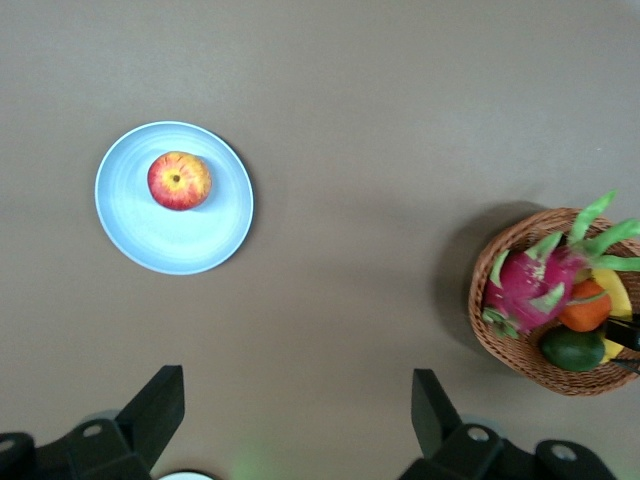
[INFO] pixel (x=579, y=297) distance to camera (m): 0.510
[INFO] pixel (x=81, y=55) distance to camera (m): 0.471
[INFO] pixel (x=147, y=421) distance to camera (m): 0.119
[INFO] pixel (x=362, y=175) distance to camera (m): 0.541
